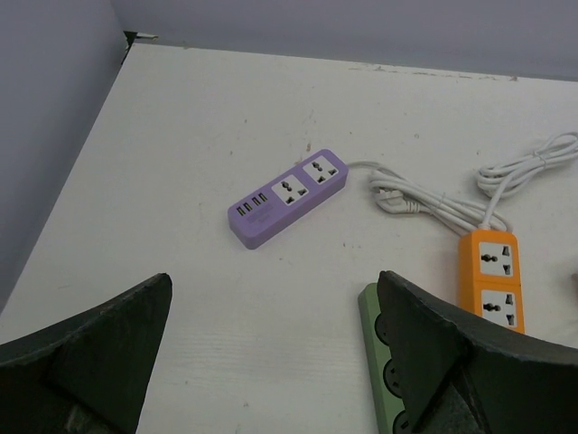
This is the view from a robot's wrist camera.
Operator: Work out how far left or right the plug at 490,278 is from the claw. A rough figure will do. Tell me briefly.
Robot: That's 21 cm to the right.
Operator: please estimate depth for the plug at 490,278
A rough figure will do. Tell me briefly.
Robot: Looks like 35 cm.
